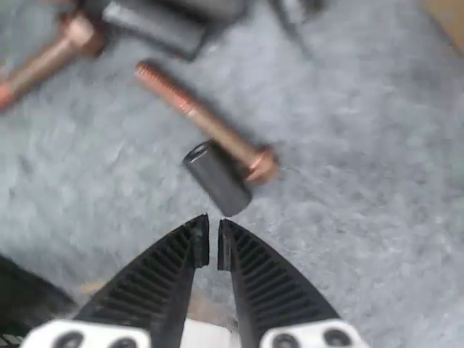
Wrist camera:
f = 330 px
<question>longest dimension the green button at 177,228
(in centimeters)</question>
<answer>not in view</answer>
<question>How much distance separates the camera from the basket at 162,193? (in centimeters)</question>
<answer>not found</answer>
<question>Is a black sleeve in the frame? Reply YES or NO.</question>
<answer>YES</answer>
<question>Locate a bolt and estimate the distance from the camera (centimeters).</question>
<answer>206,123, 14.4 cm</answer>
